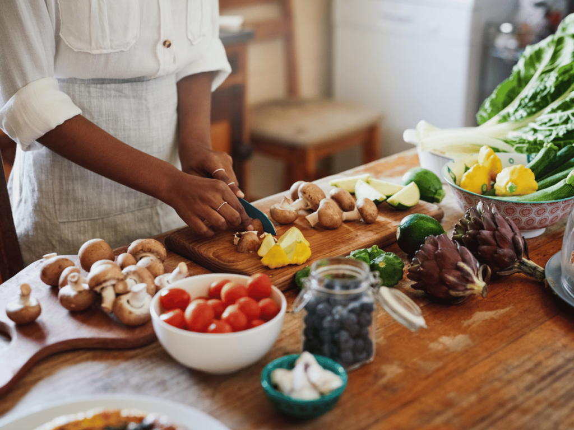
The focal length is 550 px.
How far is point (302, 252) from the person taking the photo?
1118 millimetres

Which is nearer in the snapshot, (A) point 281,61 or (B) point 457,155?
(B) point 457,155

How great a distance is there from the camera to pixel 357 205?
1.32 metres

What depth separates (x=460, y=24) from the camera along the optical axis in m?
3.00

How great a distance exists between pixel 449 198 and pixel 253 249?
2.17 feet

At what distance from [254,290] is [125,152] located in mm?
537

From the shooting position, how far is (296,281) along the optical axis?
3.51 ft

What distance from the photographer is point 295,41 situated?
11.5ft

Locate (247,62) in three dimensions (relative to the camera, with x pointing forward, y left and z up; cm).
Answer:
(316, 23, 88)

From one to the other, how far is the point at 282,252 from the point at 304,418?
41 centimetres

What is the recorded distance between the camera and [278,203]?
4.69ft

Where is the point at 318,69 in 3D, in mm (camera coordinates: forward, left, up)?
(3805, -216, 1012)

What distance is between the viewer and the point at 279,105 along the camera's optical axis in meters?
3.38

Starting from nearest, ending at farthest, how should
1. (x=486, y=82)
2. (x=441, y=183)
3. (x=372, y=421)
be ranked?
(x=372, y=421) → (x=441, y=183) → (x=486, y=82)

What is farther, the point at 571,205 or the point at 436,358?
the point at 571,205

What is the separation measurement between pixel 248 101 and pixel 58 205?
7.12 feet

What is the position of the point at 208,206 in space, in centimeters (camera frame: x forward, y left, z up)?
(117, 17, 2)

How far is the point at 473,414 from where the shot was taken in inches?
29.8

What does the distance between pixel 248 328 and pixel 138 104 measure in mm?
837

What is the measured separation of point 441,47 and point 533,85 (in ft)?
5.17

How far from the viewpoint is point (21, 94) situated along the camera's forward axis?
3.73 ft

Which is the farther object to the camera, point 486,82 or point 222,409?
point 486,82

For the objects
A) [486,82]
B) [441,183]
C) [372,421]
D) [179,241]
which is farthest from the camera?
[486,82]
